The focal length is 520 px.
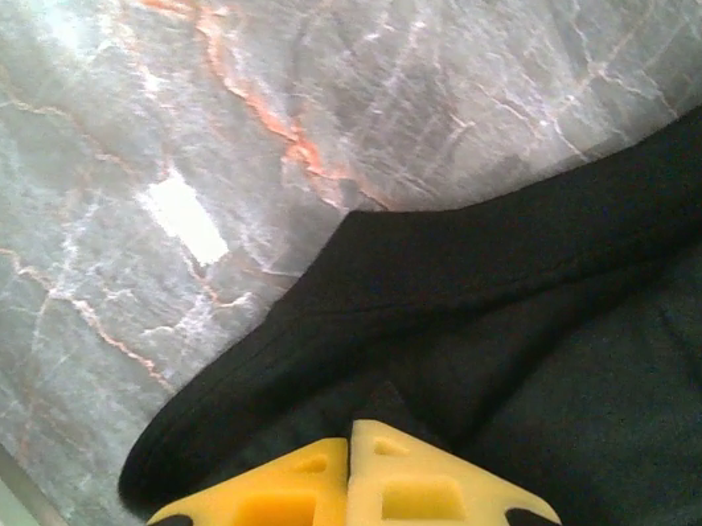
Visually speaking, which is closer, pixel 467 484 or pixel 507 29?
pixel 467 484

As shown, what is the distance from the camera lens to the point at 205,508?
0.067 m

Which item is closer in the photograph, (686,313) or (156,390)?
(686,313)

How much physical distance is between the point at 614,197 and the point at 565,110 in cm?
2.2

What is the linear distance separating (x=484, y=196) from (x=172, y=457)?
105mm

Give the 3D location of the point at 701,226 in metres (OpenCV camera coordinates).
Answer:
(0.077, -0.008, 0.115)

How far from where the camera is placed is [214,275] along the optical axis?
0.132 meters

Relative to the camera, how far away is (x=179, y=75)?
0.120 metres

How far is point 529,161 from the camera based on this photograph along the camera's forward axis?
119mm

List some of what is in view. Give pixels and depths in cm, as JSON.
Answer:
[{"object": "t-shirt", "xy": [562, 338], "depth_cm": 12.1}]

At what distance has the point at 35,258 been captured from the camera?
134mm

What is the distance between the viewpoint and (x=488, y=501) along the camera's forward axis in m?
0.067

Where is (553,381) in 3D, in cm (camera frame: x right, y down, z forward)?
(4.6, 2.7, 11.9)

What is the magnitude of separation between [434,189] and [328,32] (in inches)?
1.68

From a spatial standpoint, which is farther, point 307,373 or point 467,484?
point 307,373

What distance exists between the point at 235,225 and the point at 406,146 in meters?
0.046

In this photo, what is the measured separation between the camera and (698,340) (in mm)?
114

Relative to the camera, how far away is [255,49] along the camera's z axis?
0.117 meters
